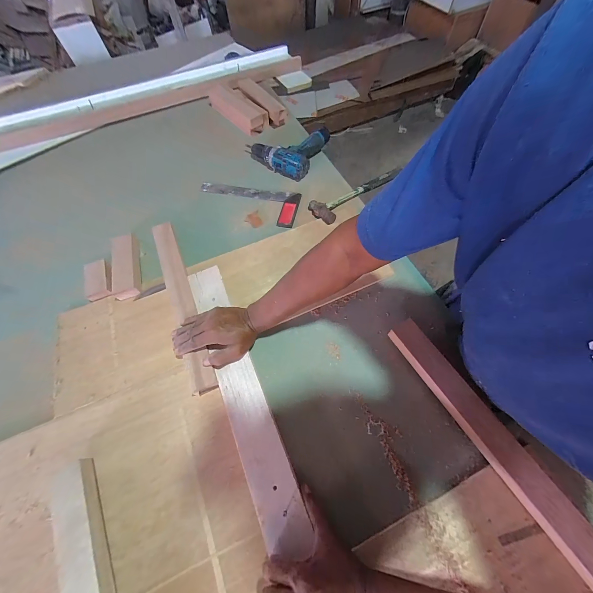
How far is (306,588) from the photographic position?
1.031 feet

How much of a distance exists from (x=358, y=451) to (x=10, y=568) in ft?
1.834

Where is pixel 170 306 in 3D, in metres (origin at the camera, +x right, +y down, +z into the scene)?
(-0.280, 0.022, 0.573)

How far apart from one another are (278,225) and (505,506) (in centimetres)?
69.7

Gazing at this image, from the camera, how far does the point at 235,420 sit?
45.0 centimetres

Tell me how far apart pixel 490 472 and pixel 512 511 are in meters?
0.053

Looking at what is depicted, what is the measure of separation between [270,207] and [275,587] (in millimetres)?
725

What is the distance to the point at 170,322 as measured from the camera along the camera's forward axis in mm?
559

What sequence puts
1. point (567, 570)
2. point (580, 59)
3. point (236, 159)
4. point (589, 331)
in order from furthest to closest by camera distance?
point (236, 159), point (567, 570), point (589, 331), point (580, 59)

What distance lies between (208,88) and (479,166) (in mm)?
1161

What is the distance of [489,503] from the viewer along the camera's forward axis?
401 millimetres

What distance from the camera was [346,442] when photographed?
1.512ft

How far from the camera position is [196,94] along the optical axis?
3.328 ft

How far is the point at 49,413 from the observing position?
19.12 inches

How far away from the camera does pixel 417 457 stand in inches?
17.02

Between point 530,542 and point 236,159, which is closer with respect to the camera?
point 530,542

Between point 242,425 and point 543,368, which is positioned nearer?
point 543,368

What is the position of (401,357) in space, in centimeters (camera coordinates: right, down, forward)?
(20.8, 12.1, 51.0)

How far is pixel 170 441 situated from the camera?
0.454 m

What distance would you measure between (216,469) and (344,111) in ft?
8.463

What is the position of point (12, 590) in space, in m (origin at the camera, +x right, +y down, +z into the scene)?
(-0.417, 0.431, 0.377)

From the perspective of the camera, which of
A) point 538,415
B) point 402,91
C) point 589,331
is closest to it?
point 589,331
